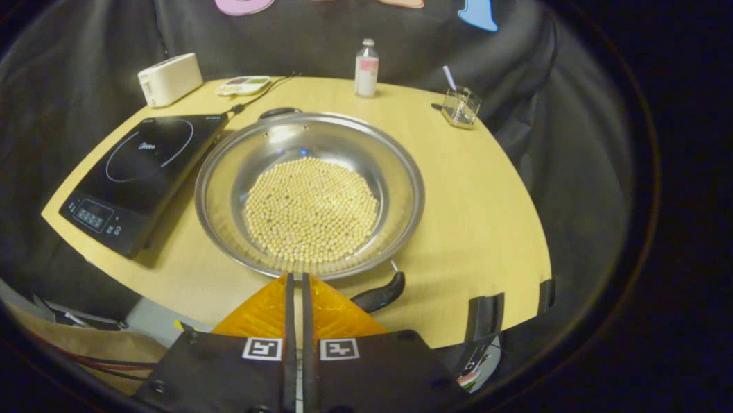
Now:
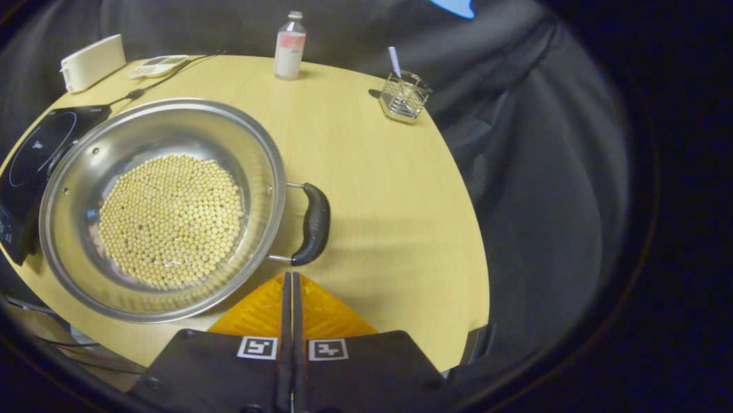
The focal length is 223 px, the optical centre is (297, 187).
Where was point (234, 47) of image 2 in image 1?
[308, 70]
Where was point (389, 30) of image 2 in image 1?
[436, 50]
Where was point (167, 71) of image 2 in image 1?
[257, 90]
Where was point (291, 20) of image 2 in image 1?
[365, 46]
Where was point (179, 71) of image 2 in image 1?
[269, 91]
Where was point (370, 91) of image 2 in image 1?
[432, 105]
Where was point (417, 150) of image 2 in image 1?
[478, 149]
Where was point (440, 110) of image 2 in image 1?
[488, 116]
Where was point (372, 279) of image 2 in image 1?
[470, 237]
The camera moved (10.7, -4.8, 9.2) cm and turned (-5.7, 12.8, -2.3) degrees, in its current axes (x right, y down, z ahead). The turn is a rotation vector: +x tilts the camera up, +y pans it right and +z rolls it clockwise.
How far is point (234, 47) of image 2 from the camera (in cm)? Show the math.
Match in image 1: (308, 70)
Lens distortion: too large to triangulate
Depth by eye ≈ 54.7 cm
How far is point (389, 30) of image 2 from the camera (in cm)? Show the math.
Match in image 1: (436, 50)
Lens distortion: too large to triangulate
Depth by eye ≈ 43.0 cm
